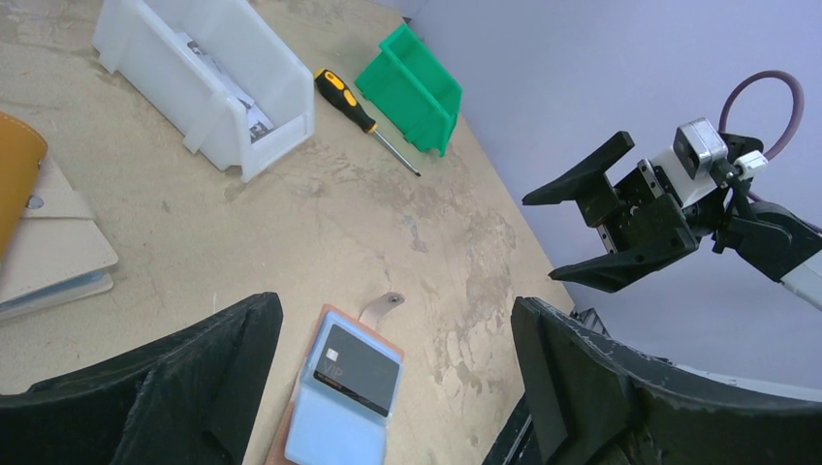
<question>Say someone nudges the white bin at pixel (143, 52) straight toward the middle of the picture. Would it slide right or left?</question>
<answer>right</answer>
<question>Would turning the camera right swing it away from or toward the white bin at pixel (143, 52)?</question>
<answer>away from</answer>
